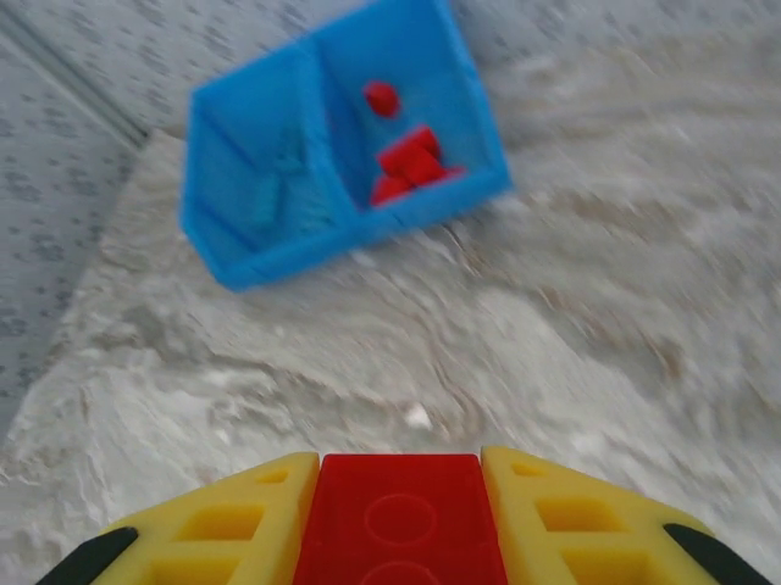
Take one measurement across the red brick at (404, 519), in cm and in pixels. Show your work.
True span: about 2.5 cm
Endpoints: (309, 519), (492, 519)
Span in the image = 492 - 309 = 183 px
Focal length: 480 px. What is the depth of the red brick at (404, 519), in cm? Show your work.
Distance from the camera = focal length * true span / span in the image = 480 * 2.5 / 183 = 6.6 cm
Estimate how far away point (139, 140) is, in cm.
79.2
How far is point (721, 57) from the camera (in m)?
0.45
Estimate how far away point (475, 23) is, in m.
0.53
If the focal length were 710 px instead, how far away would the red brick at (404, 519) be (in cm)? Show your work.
Distance from the camera = focal length * true span / span in the image = 710 * 2.5 / 183 = 9.7 cm
